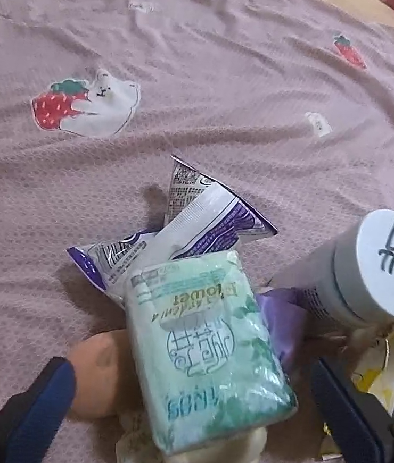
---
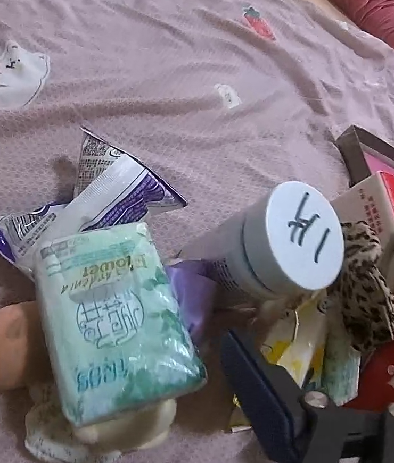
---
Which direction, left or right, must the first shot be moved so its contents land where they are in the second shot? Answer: left
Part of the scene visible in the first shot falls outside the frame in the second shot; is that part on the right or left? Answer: left
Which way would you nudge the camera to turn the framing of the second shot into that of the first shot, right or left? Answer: left
